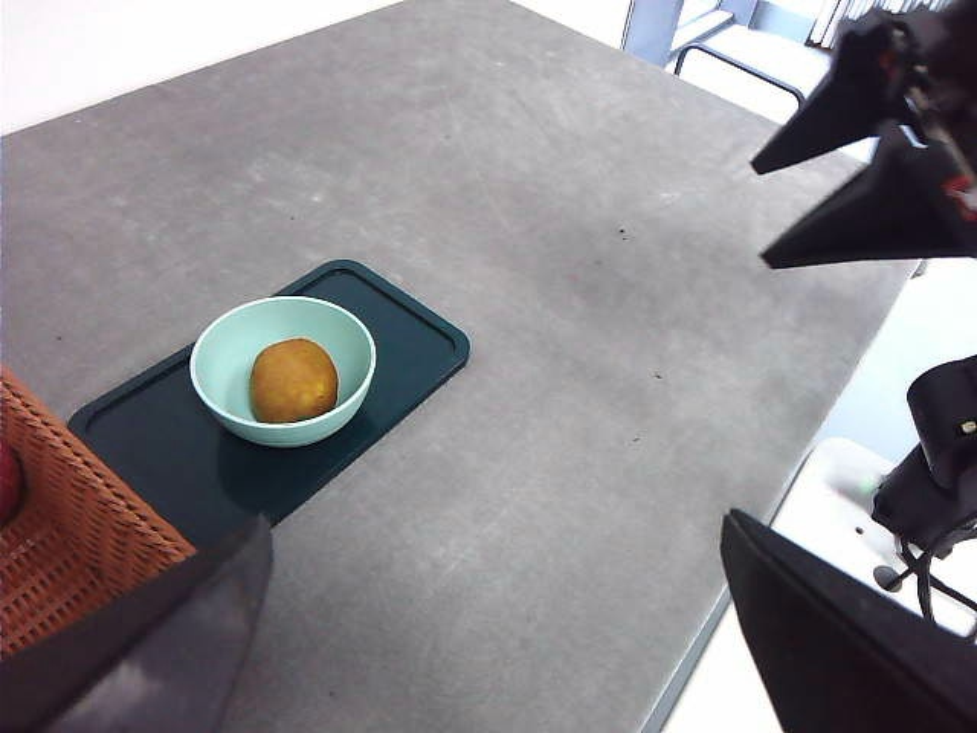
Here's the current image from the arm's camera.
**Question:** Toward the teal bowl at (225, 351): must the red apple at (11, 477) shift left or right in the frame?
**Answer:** Right.

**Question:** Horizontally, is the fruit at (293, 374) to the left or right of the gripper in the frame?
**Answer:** Left.

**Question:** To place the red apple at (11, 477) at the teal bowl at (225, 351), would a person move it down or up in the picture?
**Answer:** Up.

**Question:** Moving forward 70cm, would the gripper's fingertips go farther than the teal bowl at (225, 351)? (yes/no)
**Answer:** Yes.

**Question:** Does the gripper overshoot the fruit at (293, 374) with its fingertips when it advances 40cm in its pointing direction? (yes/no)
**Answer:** Yes.

